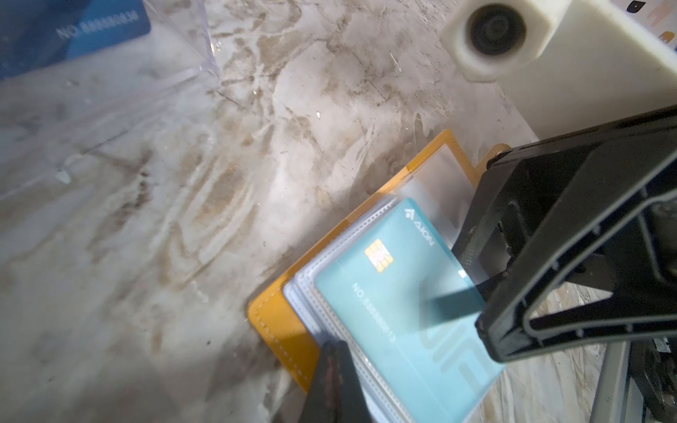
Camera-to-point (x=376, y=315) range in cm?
9.4
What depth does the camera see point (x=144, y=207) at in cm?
8.6
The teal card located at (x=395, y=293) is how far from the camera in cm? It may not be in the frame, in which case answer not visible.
9.7
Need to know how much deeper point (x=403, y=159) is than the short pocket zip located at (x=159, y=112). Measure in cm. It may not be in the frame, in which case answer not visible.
not visible
